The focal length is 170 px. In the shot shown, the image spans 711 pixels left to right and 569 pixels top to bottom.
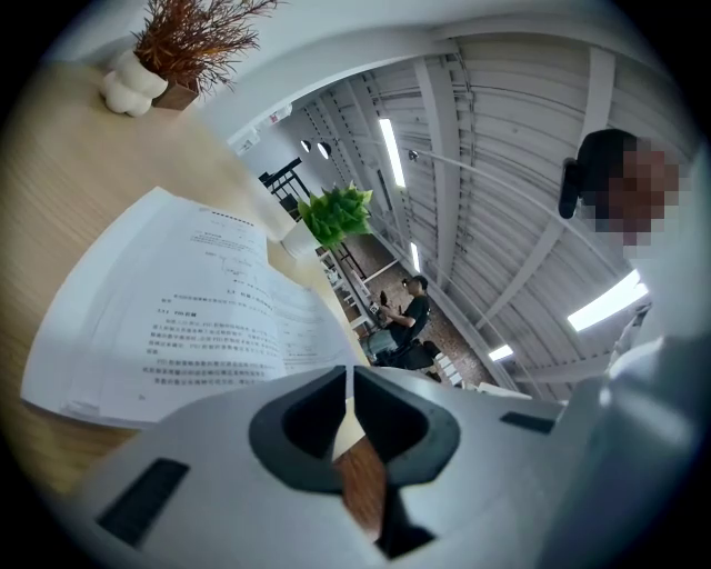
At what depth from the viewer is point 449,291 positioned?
4.187 metres

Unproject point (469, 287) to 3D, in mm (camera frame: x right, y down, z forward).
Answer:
(2684, 85, 3481)

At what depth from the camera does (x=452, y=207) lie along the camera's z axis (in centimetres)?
242.6

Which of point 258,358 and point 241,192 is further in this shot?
point 241,192

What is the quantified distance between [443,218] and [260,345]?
10.380 feet

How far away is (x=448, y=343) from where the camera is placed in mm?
3890

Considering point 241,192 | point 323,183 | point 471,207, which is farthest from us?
point 323,183

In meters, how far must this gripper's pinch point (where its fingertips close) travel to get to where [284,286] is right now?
0.258

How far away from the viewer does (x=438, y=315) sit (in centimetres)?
416.2

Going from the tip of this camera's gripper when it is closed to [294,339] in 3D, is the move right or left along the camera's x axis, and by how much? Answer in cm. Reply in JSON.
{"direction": "left", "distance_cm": 9.9}

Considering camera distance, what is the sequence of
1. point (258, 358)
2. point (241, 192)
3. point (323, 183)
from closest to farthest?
1. point (258, 358)
2. point (241, 192)
3. point (323, 183)

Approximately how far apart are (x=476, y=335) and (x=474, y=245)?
2.356 m

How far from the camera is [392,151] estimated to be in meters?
2.184

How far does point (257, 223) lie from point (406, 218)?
4.566 m

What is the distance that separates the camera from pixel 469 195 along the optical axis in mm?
2114

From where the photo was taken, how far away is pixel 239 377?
8.2 centimetres

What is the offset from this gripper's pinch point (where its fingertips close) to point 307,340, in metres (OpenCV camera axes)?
(-0.088, 0.044, 0.161)

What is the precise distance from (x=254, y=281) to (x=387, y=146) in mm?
2998

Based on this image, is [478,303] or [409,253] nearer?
[478,303]

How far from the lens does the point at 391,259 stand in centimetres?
469.5

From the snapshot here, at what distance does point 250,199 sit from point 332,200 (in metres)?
0.258

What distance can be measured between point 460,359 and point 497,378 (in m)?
1.084

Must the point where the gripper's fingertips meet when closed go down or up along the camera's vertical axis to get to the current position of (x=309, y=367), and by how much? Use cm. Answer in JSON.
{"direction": "down", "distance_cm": 7.0}

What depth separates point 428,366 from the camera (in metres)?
2.158

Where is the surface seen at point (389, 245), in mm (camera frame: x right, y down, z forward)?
(998, -1113, 4694)

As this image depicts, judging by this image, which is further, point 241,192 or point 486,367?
point 486,367

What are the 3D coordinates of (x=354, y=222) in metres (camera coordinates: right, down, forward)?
(0.001, -0.179, 0.475)
